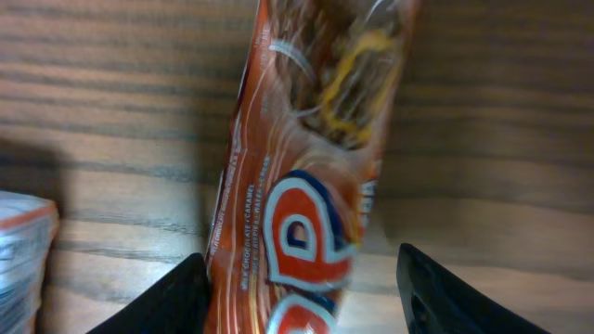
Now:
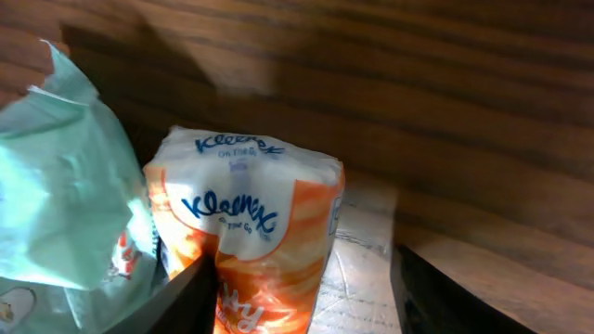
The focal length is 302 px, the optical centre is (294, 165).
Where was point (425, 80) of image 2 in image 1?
[53, 119]
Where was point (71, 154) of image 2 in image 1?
out of view
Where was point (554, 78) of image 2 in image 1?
[150, 104]
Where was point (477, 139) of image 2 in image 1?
[113, 160]
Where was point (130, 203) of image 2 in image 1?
out of view
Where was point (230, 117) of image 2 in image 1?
out of view
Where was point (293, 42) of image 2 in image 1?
out of view
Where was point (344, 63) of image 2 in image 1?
out of view
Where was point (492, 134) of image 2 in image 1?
[123, 154]
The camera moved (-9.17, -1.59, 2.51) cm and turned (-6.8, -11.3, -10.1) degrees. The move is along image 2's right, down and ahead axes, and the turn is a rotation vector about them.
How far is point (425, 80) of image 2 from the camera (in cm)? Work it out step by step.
Match in image 1: (53, 119)
Lens distortion: small
Corrected for the turn = (53, 119) rotated by (6.8, 11.3, 10.1) degrees = (146, 56)
Parallax in x = 146 − 425 = -279 px
Pixels from centre = 146 − 294 = -148 px
Depth = (focal length × move right − pixels from centre × move ahead) / parallax = (302 × (-9.17) − (-148) × 2.51) / (-279) = (-2769.34 − (-371.48)) / (-279) = -2397.86 / (-279) = 8.6 cm
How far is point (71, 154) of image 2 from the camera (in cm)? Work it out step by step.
Match in image 1: out of view, so can't triangulate
Depth ≈ 7.6 cm
